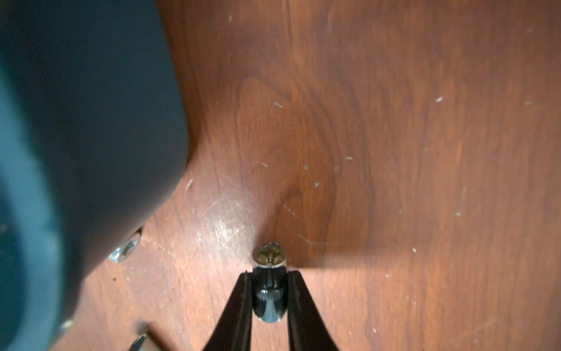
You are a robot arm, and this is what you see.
(1) How far should the jaws open to grab the small chrome cylindrical socket?
Solution: roughly 1.5 centimeters
(2) What's the length of the vector from the small chrome cylindrical socket at pixel (x=269, y=258) to the reddish-brown wood-grain desk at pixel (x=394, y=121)?
Solution: approx 7.6 centimeters
